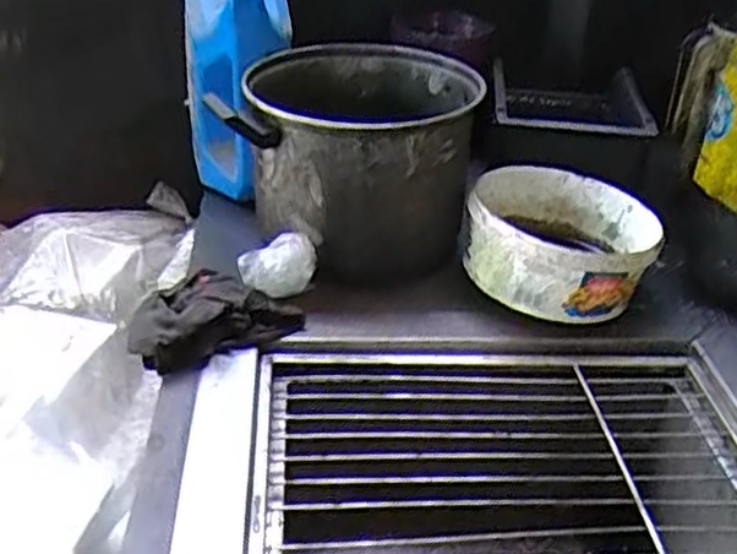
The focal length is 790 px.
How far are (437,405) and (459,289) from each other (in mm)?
168

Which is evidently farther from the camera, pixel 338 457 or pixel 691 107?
pixel 691 107

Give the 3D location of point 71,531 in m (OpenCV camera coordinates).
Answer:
(-0.302, 0.259, 0.802)

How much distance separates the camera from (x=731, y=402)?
735mm

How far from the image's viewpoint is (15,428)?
0.83 m

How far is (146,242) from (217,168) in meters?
0.23

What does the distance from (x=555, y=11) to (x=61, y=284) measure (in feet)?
2.91

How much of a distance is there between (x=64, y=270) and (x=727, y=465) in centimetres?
91.2

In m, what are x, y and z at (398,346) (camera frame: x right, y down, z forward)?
(0.030, 0.068, 0.779)

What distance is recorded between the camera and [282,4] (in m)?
0.96

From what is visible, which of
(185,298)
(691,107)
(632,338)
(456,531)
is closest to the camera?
(456,531)

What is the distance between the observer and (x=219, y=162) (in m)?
1.04

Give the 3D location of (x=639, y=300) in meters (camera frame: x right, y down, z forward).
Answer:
(0.292, 0.026, 0.850)

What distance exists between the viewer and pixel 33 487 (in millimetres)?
802

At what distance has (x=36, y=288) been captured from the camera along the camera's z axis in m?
1.11

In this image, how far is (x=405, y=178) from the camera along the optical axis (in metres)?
0.78

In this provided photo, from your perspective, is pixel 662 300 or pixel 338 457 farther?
pixel 662 300

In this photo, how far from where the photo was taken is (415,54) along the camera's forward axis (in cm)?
92.2

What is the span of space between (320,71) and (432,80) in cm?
13.4

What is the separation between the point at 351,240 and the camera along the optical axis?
2.674 feet

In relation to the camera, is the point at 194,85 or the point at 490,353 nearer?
the point at 490,353

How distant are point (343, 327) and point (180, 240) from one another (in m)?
0.52

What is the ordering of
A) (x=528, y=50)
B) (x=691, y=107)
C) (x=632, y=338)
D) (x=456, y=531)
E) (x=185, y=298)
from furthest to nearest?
(x=528, y=50), (x=691, y=107), (x=632, y=338), (x=185, y=298), (x=456, y=531)
